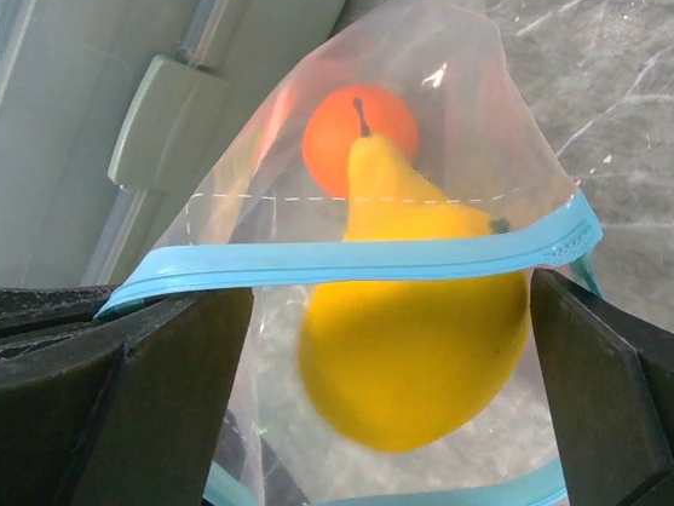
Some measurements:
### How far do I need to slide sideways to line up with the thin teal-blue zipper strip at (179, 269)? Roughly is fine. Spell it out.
Left forty-seven millimetres.

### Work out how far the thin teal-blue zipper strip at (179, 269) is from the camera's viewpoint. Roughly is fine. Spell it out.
One hundred nineteen millimetres.

